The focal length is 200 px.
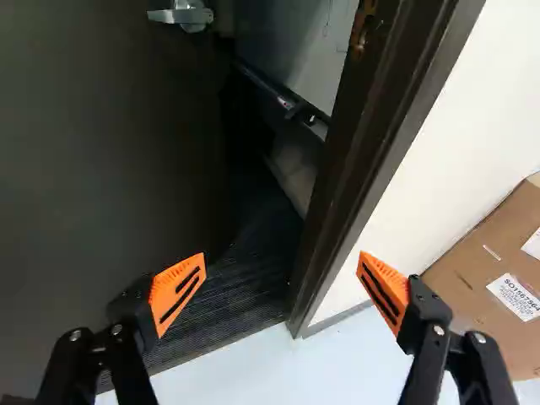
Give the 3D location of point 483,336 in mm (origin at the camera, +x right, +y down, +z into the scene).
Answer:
(104, 64, 97)

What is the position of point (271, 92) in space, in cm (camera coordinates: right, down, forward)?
(-3.7, -69.2, 117.7)

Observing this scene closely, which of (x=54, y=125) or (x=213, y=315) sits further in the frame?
(x=213, y=315)

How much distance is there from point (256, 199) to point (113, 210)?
3.325ft

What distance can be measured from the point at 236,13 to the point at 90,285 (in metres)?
2.055

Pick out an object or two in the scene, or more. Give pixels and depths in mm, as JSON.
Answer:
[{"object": "handle", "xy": [187, 14], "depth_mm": 441}]

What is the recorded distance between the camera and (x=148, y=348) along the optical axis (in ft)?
0.366

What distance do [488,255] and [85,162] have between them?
1312 mm

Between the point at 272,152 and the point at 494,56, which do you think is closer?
the point at 494,56

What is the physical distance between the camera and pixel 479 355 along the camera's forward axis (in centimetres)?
8.9

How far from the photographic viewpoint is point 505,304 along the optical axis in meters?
0.704

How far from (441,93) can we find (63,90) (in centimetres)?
66.3

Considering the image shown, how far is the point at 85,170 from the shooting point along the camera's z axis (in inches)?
19.12

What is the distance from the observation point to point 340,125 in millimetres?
332

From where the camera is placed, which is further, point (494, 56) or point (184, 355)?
point (184, 355)

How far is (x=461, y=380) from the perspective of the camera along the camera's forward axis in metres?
0.098

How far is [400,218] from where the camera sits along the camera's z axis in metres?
0.444

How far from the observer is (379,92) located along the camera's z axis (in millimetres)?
252
